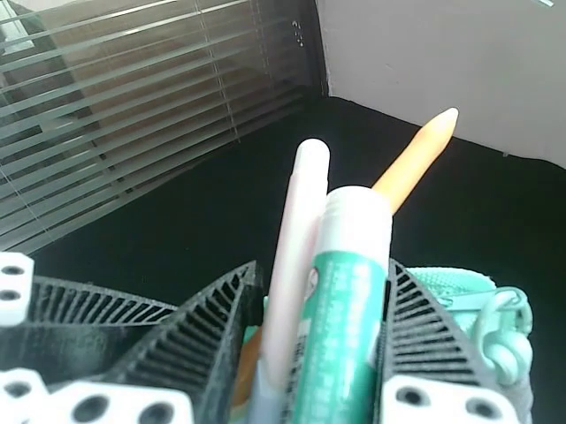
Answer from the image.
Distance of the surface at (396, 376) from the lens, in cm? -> Depth: 7.9 cm.
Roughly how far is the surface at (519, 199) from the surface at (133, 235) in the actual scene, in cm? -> The distance is about 51.9 cm.
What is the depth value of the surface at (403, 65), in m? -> Looks like 0.667 m.
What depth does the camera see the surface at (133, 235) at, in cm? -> Estimated at 58.4 cm.
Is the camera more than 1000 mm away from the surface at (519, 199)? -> No
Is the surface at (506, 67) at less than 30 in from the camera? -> Yes
